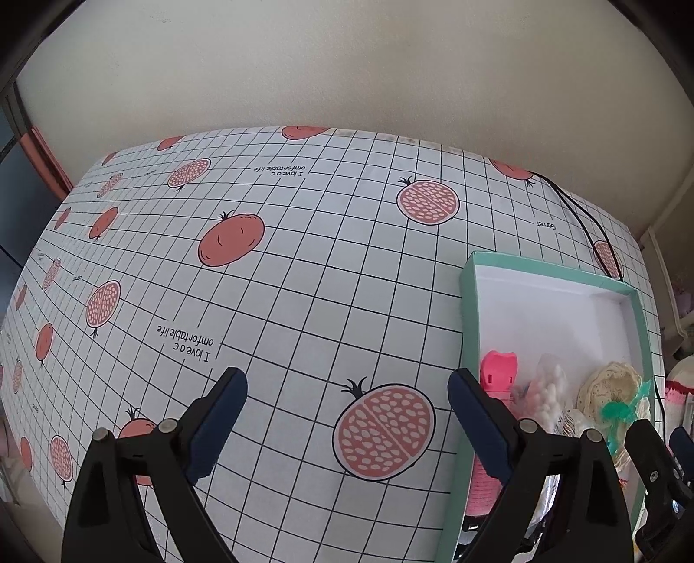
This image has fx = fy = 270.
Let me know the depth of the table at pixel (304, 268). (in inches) 8.5 in
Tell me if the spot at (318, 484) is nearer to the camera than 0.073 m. nope
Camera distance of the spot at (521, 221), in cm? 23.5 cm
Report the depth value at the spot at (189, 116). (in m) 0.389 m
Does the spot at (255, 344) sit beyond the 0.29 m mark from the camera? nope
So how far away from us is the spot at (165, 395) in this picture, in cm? 17.0 cm
